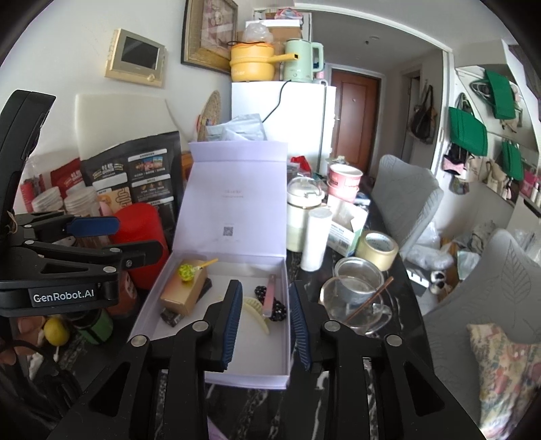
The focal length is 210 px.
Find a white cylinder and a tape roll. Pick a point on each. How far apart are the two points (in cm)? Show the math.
White cylinder: pixel (320, 217), depth ≈ 37.2 cm
Tape roll: pixel (376, 251), depth ≈ 41.7 cm
Difference across the image ≈ 16.2 cm
Depth difference = 41.7 - 37.2 = 4.5 cm
Distance = √(difference across the image² + depth difference²) = √(16.2² + 4.5²) = 16.8 cm
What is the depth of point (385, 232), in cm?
58.0
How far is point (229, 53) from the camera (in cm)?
76.3
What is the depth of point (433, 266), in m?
1.29
